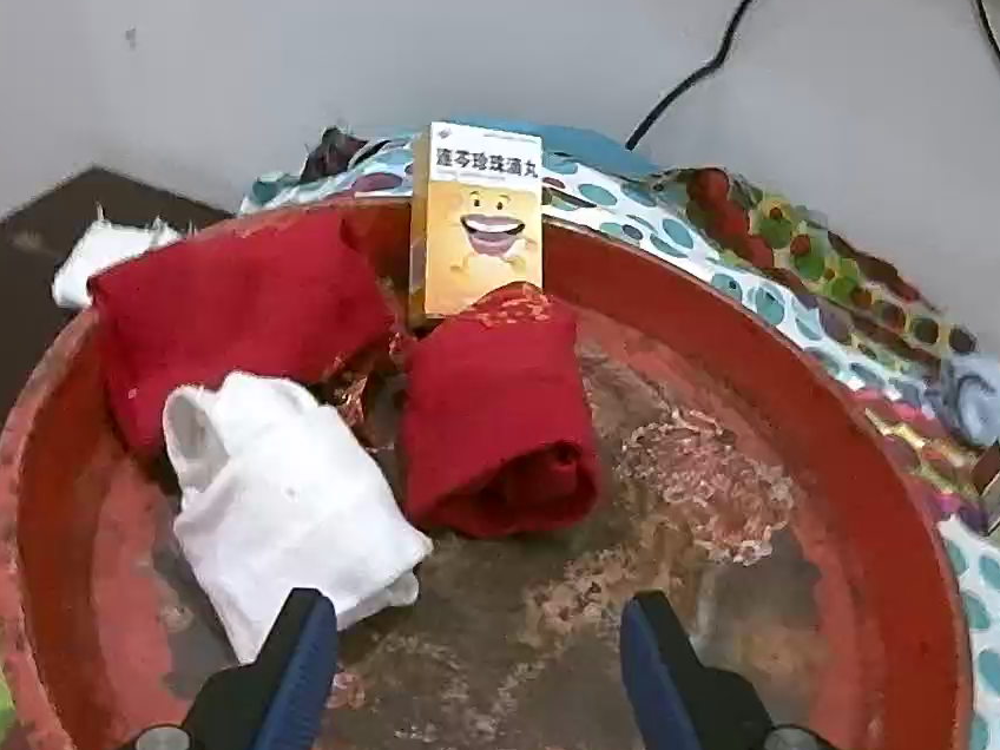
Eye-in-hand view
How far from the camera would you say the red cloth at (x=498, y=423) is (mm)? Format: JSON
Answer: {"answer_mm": 217}
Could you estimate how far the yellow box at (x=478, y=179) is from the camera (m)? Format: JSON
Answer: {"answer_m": 0.288}
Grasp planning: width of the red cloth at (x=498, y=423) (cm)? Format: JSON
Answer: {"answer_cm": 6.0}
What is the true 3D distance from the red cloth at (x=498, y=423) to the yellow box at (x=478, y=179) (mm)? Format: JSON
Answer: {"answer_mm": 122}
